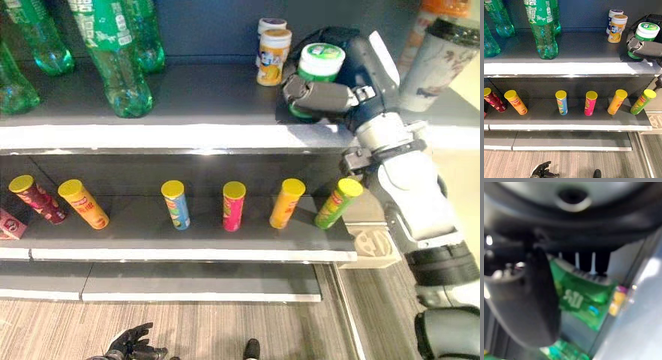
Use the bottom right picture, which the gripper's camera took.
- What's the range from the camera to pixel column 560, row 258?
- 3.0in
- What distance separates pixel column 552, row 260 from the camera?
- 2.8in
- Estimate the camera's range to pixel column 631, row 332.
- 5.3in
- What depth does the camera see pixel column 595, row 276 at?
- 2.9in
